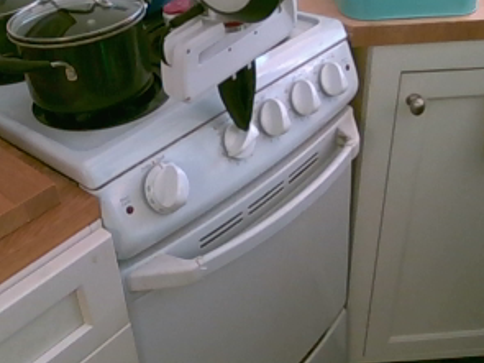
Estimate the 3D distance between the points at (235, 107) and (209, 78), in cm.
8.7
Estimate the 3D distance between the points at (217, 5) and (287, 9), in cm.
24.1
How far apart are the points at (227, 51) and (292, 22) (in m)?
0.115
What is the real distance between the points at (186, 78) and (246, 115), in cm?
14.4
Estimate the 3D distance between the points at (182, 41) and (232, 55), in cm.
8.0
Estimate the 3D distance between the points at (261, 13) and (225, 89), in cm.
23.6
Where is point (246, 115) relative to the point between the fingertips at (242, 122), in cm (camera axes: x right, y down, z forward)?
0.5, -0.7, -1.7
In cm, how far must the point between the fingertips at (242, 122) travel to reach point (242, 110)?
3.1
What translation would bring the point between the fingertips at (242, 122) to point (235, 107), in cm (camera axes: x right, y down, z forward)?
-1.0, -1.7, -3.3
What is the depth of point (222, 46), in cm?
73.0
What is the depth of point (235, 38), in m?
0.740
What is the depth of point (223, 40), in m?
0.728
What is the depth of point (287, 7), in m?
0.781
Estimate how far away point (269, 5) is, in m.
0.553
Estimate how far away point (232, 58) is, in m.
0.746
